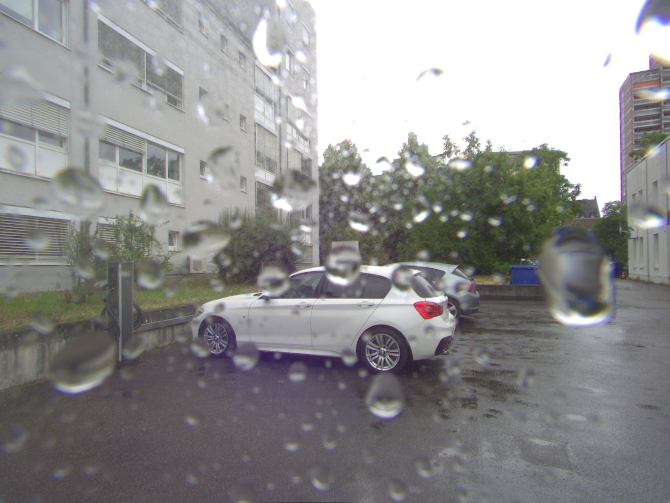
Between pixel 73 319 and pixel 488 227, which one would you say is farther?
pixel 488 227

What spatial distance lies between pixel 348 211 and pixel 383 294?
33313 millimetres

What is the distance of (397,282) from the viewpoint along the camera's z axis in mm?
5718

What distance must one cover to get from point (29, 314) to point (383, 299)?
17.4 feet

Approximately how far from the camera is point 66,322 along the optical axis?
535 cm

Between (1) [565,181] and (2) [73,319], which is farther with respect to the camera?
(1) [565,181]

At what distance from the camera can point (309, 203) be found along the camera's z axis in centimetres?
2965

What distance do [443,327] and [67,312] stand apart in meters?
5.73

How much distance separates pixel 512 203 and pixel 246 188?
548 inches

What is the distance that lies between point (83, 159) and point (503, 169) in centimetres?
2041

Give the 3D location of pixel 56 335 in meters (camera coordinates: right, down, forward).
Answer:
(-3.68, 1.07, 5.20)

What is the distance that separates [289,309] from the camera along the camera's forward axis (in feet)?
19.7

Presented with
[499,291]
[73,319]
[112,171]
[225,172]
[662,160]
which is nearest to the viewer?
[73,319]

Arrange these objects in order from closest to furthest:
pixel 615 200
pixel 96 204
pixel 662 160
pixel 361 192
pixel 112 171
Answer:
1. pixel 96 204
2. pixel 112 171
3. pixel 662 160
4. pixel 361 192
5. pixel 615 200

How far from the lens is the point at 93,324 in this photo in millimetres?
5750

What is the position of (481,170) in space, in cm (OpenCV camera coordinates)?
(801, -424, 2319)

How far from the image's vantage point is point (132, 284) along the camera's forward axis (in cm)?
583

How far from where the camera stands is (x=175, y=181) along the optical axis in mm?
15955

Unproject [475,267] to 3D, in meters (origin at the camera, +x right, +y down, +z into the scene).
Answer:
(7.93, 0.87, 23.76)

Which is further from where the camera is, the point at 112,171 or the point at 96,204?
the point at 112,171

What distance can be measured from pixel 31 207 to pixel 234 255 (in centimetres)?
549

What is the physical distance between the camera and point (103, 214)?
12431mm

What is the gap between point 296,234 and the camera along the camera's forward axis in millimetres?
14257
